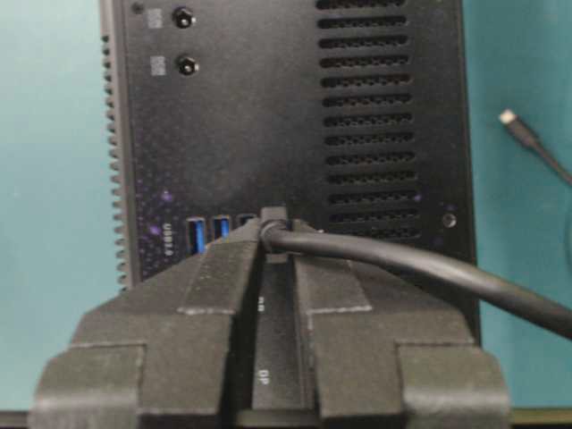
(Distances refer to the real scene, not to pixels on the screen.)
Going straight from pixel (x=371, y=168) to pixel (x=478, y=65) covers 9.3 inches.
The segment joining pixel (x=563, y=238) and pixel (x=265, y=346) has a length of 11.5 inches.
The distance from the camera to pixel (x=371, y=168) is 8.1 inches.
